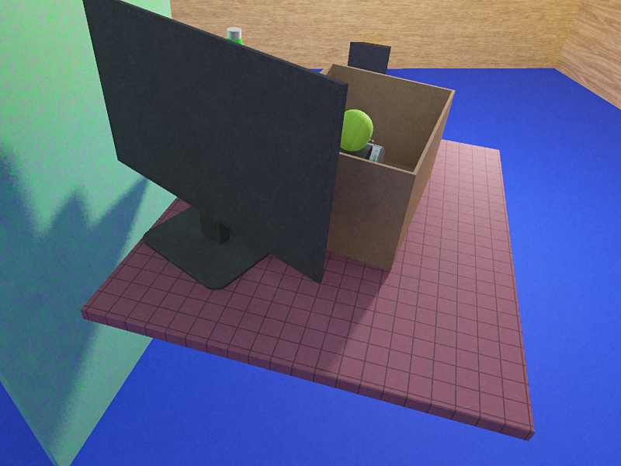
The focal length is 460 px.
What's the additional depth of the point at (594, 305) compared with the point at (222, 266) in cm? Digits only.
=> 112.3
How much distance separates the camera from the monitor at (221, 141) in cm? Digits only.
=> 72.5
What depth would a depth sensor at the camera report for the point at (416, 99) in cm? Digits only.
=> 107.8
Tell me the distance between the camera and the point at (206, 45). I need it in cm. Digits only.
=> 64.2
